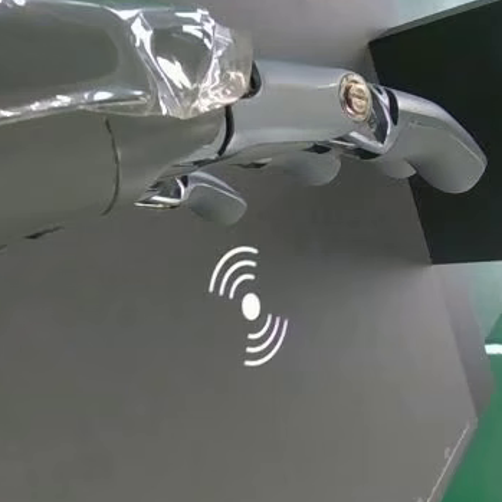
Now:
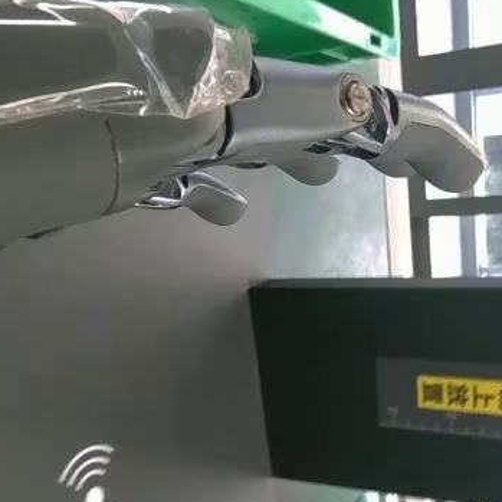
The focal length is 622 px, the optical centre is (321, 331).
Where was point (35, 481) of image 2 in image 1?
[183, 295]
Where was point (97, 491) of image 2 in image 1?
[251, 298]
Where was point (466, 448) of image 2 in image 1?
out of view
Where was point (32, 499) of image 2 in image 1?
[185, 314]
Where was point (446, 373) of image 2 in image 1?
out of view
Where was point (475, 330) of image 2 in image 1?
out of view
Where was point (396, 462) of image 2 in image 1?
out of view
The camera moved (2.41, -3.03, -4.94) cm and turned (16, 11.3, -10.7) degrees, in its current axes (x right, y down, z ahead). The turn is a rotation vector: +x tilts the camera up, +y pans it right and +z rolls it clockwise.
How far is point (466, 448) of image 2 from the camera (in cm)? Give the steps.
Match in image 1: out of view, so can't triangulate
Estimated depth ≈ 37.8 cm
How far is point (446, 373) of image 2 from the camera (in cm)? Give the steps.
Match in image 1: out of view, so can't triangulate
Estimated depth ≈ 37.3 cm
